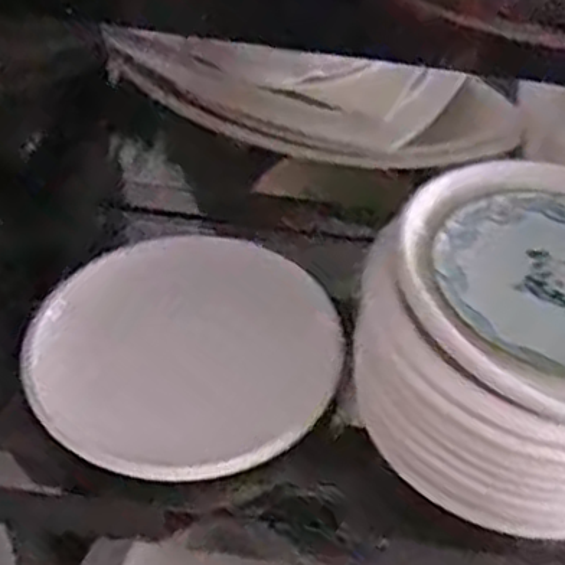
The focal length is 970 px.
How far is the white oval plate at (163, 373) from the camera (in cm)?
67.9
